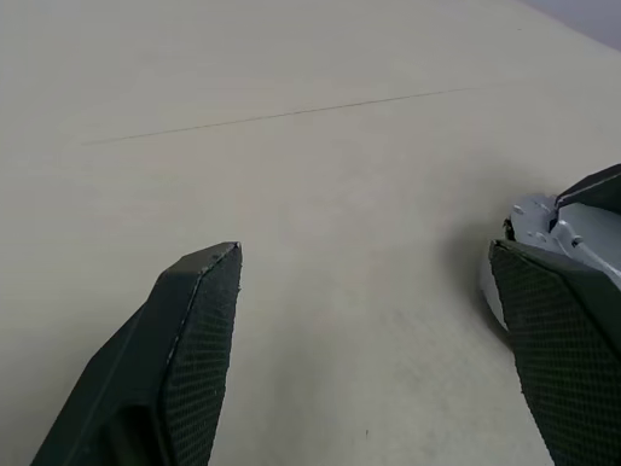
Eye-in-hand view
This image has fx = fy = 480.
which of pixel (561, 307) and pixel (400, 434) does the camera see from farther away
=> Pixel (400, 434)
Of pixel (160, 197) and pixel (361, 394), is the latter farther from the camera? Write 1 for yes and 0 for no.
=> 0
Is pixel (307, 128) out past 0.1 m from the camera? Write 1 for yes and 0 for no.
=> 1
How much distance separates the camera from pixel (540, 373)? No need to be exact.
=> 0.08 m
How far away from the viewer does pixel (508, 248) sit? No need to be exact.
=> 0.10 m
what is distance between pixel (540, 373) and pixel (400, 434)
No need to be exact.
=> 0.08 m
